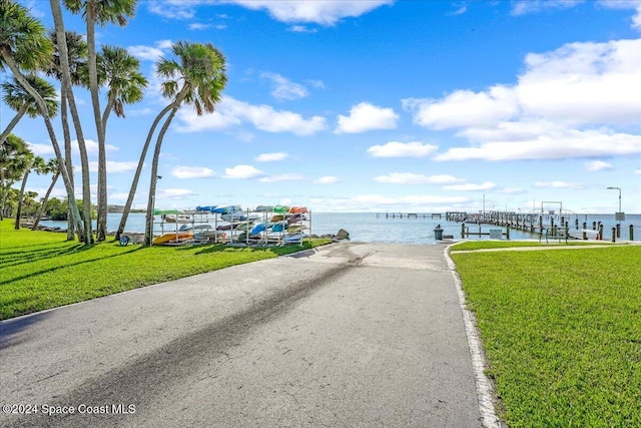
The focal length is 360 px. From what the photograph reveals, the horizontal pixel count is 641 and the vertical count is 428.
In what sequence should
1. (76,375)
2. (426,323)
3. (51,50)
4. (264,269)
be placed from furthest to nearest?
1. (51,50)
2. (264,269)
3. (426,323)
4. (76,375)

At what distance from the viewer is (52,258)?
41.8 ft

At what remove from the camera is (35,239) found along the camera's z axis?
22.6m

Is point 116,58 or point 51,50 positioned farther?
point 116,58

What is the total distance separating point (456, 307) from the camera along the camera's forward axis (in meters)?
6.67

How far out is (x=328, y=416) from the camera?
10.1ft

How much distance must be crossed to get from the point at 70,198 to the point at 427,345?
19538mm

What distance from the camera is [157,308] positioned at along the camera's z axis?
645 cm

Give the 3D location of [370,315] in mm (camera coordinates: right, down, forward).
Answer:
(848, 1730, 6098)

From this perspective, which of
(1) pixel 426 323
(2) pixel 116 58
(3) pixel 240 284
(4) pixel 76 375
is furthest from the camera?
(2) pixel 116 58

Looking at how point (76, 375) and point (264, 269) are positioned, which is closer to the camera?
point (76, 375)

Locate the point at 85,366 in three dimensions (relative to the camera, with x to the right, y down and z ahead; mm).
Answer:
(-2660, 1724, 4039)

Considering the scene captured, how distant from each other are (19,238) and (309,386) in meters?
27.2

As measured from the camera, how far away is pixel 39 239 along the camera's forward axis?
22.7 m

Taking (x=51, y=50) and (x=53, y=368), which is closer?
(x=53, y=368)

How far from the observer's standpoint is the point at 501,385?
11.6 ft

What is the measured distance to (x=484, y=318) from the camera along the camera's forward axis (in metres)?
5.74

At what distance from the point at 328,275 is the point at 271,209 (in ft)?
29.7

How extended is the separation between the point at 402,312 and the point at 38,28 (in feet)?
66.4

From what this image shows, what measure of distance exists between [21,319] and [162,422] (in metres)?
4.52

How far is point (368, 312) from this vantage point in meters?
6.28

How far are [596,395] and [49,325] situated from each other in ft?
23.2

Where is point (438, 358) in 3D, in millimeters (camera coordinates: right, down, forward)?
(1426, 1747, 4320)
